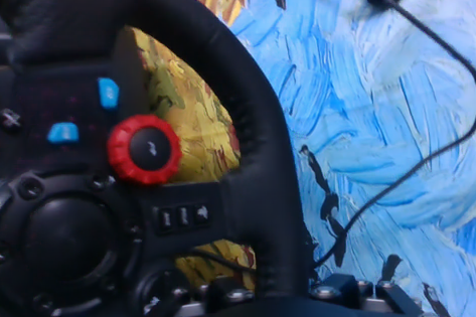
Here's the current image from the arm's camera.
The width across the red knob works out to 1.4 inches.
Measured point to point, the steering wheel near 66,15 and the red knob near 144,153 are 2.8 inches apart.
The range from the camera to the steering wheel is 7.9 inches.
